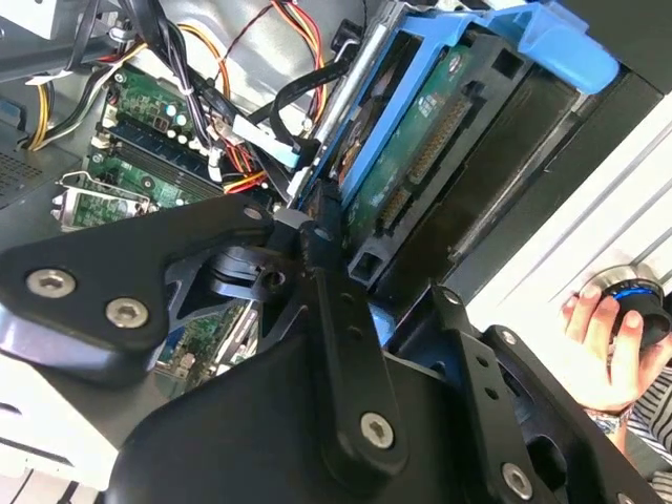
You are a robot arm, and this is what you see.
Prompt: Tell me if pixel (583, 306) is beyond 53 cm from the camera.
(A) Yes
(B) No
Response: (B) No

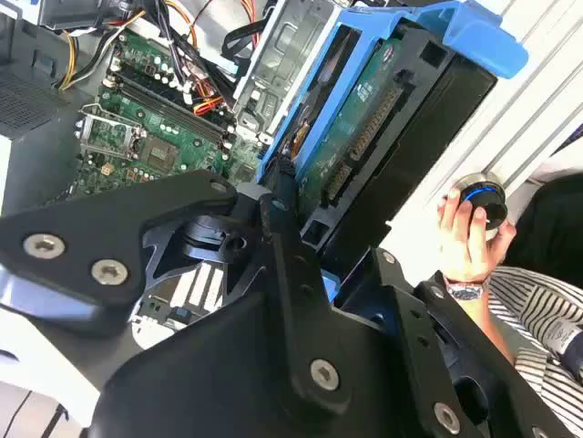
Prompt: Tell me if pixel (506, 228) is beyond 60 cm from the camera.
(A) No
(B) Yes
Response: (A) No

